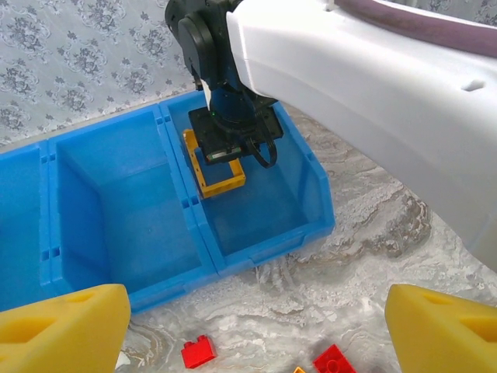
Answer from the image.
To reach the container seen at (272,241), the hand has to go right.
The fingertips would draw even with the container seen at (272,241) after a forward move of 0.23 meters.
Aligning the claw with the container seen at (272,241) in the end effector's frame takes 0.02 meters to the right and 0.14 meters down.
